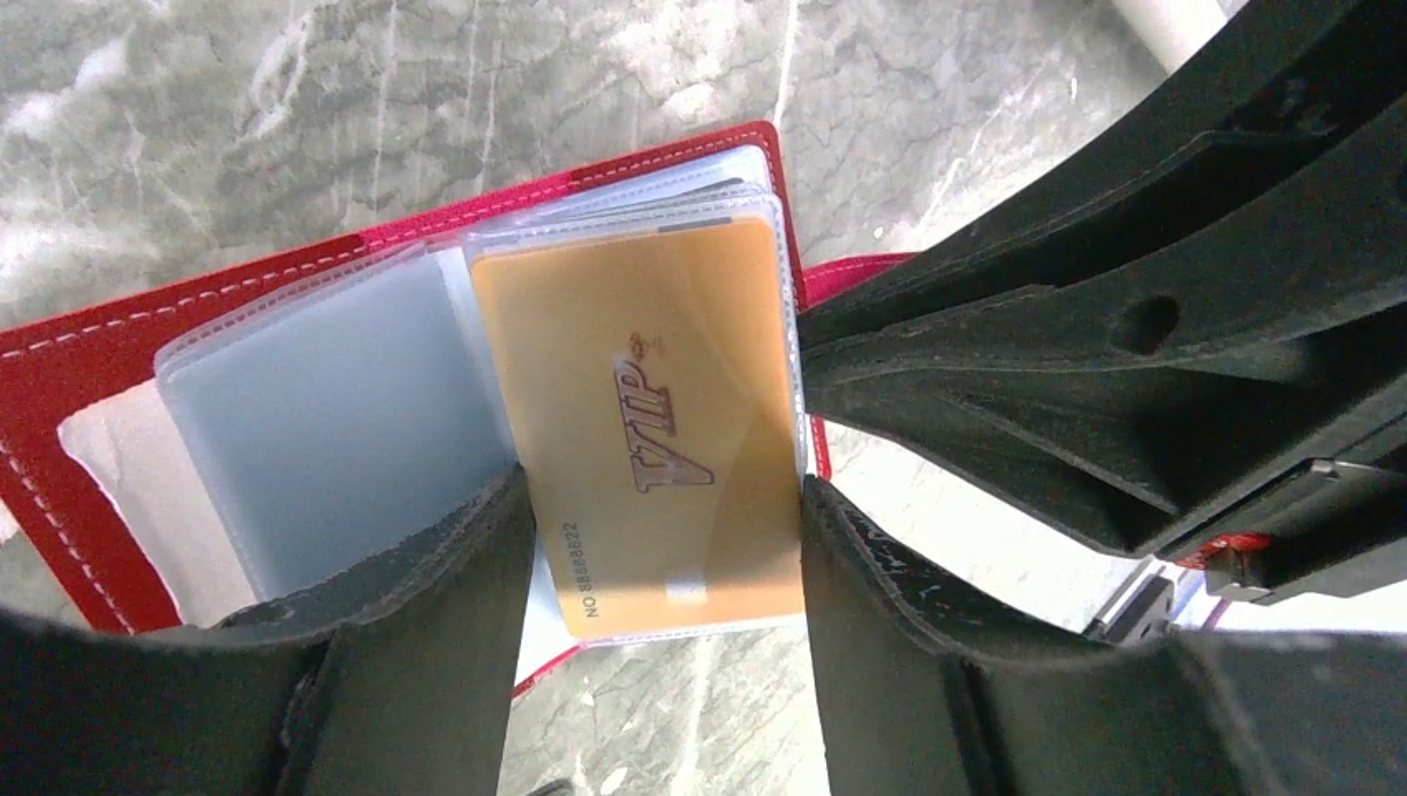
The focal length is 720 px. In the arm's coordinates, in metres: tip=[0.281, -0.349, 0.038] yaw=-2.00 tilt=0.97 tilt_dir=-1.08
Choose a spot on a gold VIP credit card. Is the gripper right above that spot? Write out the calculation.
Gold VIP credit card: at (632, 322)
Going straight down, the gripper lands at: (672, 486)
Offset right in the picture ≈ -0.014 m
Offset up in the picture ≈ 0.035 m
Picture right, in the arm's axes = (cos(yaw), sin(yaw)) = (cos(-2.00), sin(-2.00)) = (-0.416, -0.909)
Picture up, in the arm's axes = (-sin(yaw), cos(yaw)) = (0.909, -0.416)
Move = offset right · picture right + offset up · picture up = -0.014 · (-0.416, -0.909) + 0.035 · (0.909, -0.416) = (0.038, -0.002) m
Goal = tip + move = (0.281, -0.349) + (0.038, -0.002) = (0.319, -0.351) m
Length of the move = √(0.038² + (-0.002)²) = 0.038 m
Lined up (within 0.02 m)? 0.038 ≥ 0.02, so no
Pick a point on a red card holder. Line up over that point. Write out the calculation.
Red card holder: at (75, 357)
Going straight down, the gripper lands at: (672, 486)
Offset right in the picture ≈ -0.091 m
Offset up in the picture ≈ 0.031 m
Picture right, in the arm's axes = (cos(yaw), sin(yaw)) = (cos(-2.00), sin(-2.00)) = (-0.416, -0.909)
Picture up, in the arm's axes = (-sin(yaw), cos(yaw)) = (0.909, -0.416)
Move = offset right · picture right + offset up · picture up = -0.091 · (-0.416, -0.909) + 0.031 · (0.909, -0.416) = (0.066, 0.070) m
Goal = tip + move = (0.281, -0.349) + (0.066, 0.070) = (0.347, -0.279) m
Length of the move = √(0.066² + 0.070²) = 0.096 m
Lined up before the move (within 0.02 m)? 0.096 ≥ 0.02, so no
